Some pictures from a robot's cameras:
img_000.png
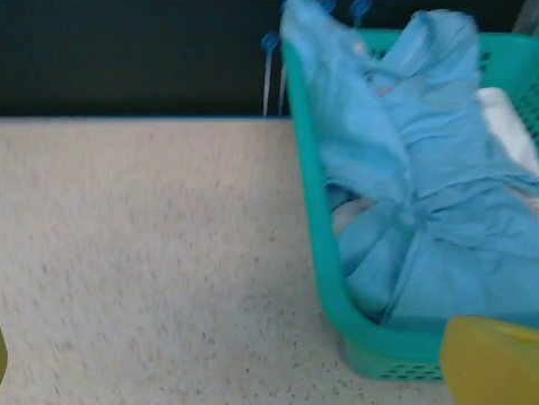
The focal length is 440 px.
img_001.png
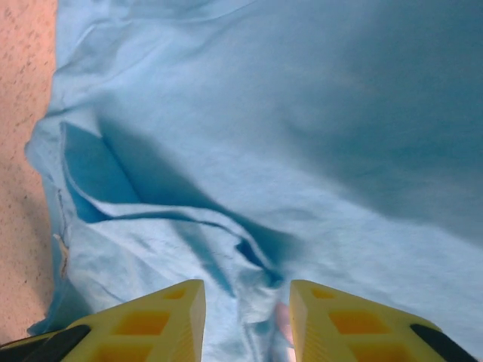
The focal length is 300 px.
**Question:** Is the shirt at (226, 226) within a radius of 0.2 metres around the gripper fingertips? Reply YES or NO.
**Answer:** YES.

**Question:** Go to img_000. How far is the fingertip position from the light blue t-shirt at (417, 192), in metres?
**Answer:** 0.297

